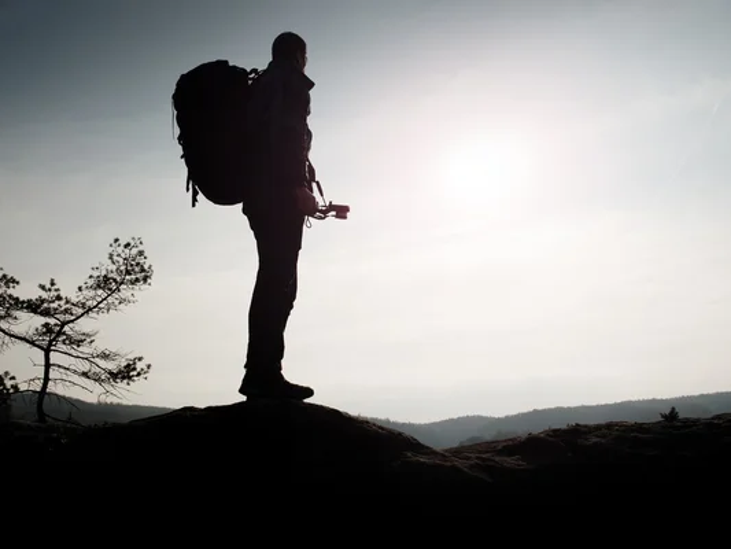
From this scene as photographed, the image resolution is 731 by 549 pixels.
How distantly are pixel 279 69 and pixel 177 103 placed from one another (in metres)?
1.10

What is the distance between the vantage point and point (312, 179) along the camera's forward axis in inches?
230

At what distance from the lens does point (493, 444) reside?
18.8 ft

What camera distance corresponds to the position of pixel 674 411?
19.6ft

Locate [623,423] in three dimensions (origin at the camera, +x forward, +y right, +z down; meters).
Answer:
(5.85, 2.86, 1.65)

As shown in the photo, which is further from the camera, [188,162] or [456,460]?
[188,162]

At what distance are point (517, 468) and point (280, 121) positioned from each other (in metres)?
3.90

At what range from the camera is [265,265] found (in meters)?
5.40

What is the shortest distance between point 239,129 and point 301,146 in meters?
0.66

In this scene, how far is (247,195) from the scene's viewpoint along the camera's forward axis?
5.59 metres

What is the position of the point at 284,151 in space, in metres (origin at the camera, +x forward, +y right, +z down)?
(5.28, -0.83, -1.25)

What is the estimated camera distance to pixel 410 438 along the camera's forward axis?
501 centimetres

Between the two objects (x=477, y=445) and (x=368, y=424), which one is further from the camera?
(x=477, y=445)

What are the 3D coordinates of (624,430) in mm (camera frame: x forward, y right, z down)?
(5255, 2580, 1551)

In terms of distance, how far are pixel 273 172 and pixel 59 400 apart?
1869cm

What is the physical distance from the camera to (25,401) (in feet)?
58.8

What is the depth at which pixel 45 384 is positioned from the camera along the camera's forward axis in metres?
19.3

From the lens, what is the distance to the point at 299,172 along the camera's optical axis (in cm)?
541

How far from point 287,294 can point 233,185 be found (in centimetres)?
129

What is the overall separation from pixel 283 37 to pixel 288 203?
184 centimetres

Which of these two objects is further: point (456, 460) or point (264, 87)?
point (264, 87)
